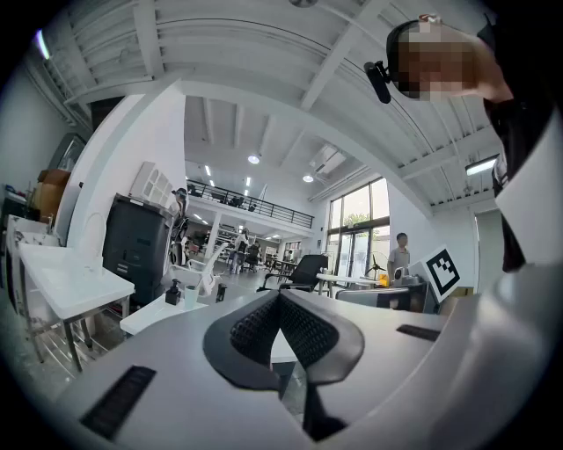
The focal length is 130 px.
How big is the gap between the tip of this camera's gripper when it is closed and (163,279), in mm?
1362

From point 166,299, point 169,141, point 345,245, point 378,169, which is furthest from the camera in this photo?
point 345,245

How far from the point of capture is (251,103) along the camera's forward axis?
1.174 m

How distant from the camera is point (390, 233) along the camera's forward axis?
3.304m

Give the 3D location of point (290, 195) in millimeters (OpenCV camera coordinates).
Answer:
(569, -1648, 7159)

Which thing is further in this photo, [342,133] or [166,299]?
[342,133]

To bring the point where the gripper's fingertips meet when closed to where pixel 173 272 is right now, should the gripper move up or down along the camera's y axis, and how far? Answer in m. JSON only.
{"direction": "down", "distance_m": 0.351}

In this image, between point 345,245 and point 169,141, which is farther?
point 345,245

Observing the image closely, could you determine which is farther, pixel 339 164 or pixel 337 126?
pixel 339 164

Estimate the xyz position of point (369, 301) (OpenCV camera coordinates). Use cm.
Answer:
(11.6, 9.8, 14.0)

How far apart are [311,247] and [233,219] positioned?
4173mm

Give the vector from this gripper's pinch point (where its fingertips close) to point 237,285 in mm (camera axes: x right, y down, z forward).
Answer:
(-1023, 1353, 2783)

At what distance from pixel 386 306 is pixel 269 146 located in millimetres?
6575

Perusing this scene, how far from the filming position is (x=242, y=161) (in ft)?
19.867

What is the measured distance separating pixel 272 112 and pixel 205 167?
19.520 feet

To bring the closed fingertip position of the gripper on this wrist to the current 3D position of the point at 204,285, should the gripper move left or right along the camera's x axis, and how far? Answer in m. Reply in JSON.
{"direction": "left", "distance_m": 0.660}

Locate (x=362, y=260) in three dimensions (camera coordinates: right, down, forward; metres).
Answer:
(2.973, 1.268, 4.269)

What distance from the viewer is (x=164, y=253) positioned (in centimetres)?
106.4

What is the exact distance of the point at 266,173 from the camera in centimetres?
665.6

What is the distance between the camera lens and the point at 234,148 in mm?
5820

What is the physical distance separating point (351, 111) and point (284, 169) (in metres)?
5.961

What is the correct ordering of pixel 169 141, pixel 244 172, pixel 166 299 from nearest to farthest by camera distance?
pixel 166 299, pixel 169 141, pixel 244 172

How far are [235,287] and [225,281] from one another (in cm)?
44.8

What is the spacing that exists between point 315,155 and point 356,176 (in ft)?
6.520

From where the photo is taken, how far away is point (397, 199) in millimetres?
3240

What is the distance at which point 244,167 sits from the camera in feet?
20.266

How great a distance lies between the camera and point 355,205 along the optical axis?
5.074 meters
